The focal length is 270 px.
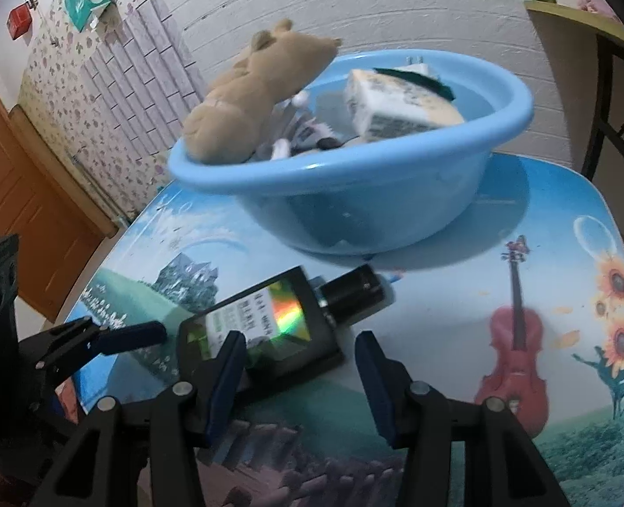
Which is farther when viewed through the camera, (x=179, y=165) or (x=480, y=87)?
(x=480, y=87)

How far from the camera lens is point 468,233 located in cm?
16.1

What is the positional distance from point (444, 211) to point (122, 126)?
131.4cm

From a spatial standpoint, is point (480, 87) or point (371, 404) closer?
point (371, 404)

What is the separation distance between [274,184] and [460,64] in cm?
20.9

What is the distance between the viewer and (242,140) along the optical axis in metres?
0.132

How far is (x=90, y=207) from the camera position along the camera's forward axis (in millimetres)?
1548

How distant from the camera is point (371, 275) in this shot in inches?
5.33

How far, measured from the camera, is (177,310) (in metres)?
0.192

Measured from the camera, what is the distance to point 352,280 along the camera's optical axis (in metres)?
0.137

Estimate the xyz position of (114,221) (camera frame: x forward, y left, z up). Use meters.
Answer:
(1.728, 1.581, 0.276)

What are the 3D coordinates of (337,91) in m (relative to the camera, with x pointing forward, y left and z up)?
(0.173, -0.020, 0.120)

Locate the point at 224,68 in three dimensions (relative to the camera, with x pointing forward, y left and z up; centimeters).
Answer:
(61.9, 24.6, 54.3)

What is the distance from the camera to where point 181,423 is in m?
0.057

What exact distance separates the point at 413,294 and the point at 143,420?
0.143 meters

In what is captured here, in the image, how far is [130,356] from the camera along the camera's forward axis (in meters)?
0.174

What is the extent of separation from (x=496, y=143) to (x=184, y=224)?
0.972ft

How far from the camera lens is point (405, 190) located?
110mm

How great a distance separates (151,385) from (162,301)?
0.255 feet

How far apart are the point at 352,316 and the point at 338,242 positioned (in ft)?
0.140

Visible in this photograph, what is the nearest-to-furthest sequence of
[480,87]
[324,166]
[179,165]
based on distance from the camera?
[324,166]
[179,165]
[480,87]

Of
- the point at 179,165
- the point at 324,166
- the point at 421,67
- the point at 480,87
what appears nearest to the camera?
the point at 324,166

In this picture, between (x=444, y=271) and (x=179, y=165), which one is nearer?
(x=179, y=165)
